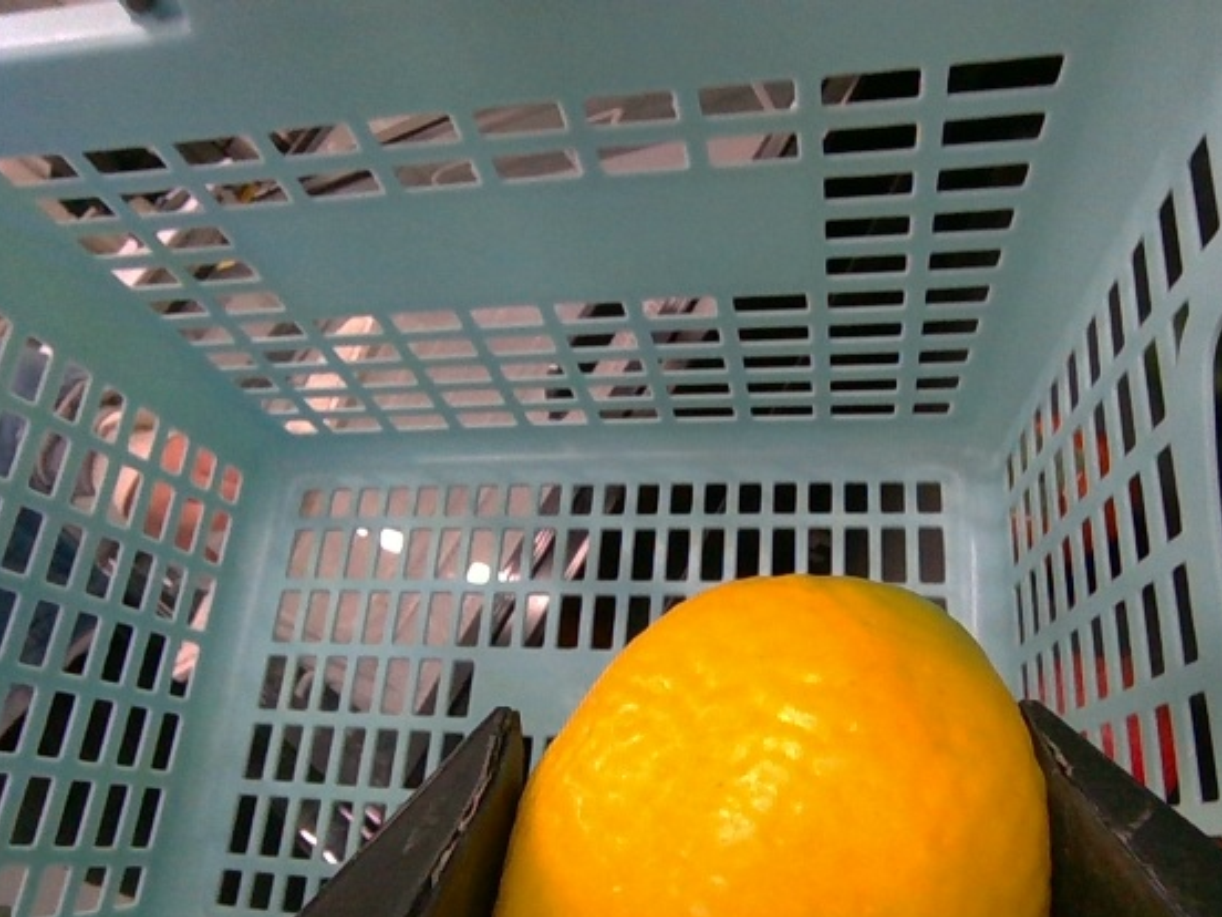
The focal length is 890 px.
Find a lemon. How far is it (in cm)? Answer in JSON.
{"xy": [784, 822], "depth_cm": 7.3}
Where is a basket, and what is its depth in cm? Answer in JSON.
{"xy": [643, 266], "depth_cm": 27.3}
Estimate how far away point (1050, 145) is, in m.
0.22
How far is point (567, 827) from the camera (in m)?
0.08
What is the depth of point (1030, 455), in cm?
30.5
